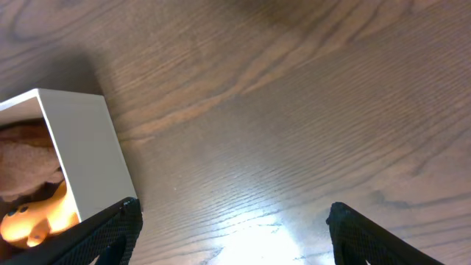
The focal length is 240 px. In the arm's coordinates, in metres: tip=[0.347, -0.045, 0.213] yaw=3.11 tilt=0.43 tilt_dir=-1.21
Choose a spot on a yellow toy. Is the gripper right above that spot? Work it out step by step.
Yellow toy: at (43, 218)
Where the gripper would land: (263, 153)
Gap right in the picture ≈ -0.275 m
Gap up in the picture ≈ -0.085 m
Picture right, in the arm's axes = (cos(yaw), sin(yaw)) = (cos(3.11), sin(3.11)) = (-1.000, 0.032)
Picture up, in the arm's axes = (-sin(yaw), cos(yaw)) = (-0.032, -1.000)
Move = gap right × picture right + gap up × picture up = -0.275 × (-1.000, 0.032) + (-0.085) × (-0.032, -1.000) = (0.278, 0.076) m
New position = tip + move = (0.347, -0.045) + (0.278, 0.076) = (0.625, 0.031) m
Length of the move = √(0.278² + 0.076²) = 0.288 m
Lined up (within 0.02 m)? 0.288 ≥ 0.02, so no
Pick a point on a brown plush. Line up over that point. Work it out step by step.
Brown plush: at (30, 165)
Where the gripper would land: (263, 153)
Gap right in the picture ≈ -0.296 m
Gap up in the picture ≈ -0.018 m
Picture right, in the arm's axes = (cos(yaw), sin(yaw)) = (cos(3.11), sin(3.11)) = (-1.000, 0.032)
Picture up, in the arm's axes = (-sin(yaw), cos(yaw)) = (-0.032, -1.000)
Move = gap right × picture right + gap up × picture up = -0.296 × (-1.000, 0.032) + (-0.018) × (-0.032, -1.000) = (0.297, 0.009) m
New position = tip + move = (0.347, -0.045) + (0.297, 0.009) = (0.644, -0.036) m
Length of the move = √(0.297² + 0.009²) = 0.297 m
Lined up already (within 0.02 m)? 0.297 ≥ 0.02, so no
